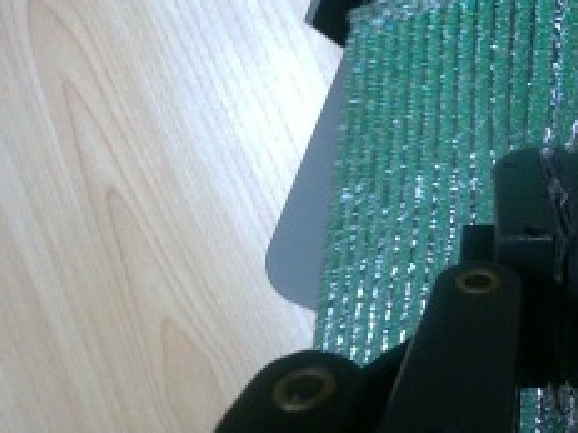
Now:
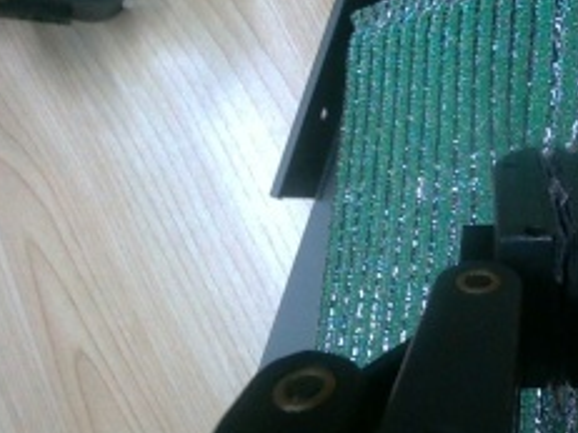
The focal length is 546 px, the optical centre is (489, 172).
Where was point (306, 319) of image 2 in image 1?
[331, 167]
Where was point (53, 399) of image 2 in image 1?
[86, 232]
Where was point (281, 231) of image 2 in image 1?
[310, 81]
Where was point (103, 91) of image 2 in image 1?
out of view
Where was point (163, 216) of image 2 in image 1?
[195, 62]
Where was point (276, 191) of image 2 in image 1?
[310, 17]
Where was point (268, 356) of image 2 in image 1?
[292, 201]
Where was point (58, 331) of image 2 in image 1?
[92, 168]
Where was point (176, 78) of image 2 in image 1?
out of view
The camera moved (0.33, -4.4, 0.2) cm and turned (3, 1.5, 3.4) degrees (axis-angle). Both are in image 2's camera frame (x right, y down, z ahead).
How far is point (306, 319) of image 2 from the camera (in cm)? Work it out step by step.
Same point in image 1: (331, 167)
Lens distortion: small
Without the rotation = (331, 167) rotated by (-3, -1.5, -3.4) degrees = (316, 206)
Parallax in y = 206 - 319 = -113 px
Pixels from centre = 206 - 172 = 34 px
Depth = (focal length · move down - pixels from centre · move ahead) / parallax = (546 · (-4.4) - 34 · 0.2) / (-113) = (-2402.4 - 6.8) / (-113) = -2409.2 / (-113) = 21.3 cm
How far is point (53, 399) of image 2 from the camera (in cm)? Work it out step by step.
Same point in image 1: (86, 232)
Lens distortion: small
Without the rotation = (86, 232) rotated by (-3, -1.5, -3.4) degrees = (65, 288)
Parallax in y = 288 - 399 = -111 px
Pixels from centre = 288 - 172 = 116 px
Depth = (focal length · move down - pixels from centre · move ahead) / parallax = (546 · (-4.4) - 116 · 0.2) / (-111) = (-2402.4 - 23.2) / (-111) = -2425.6 / (-111) = 21.9 cm
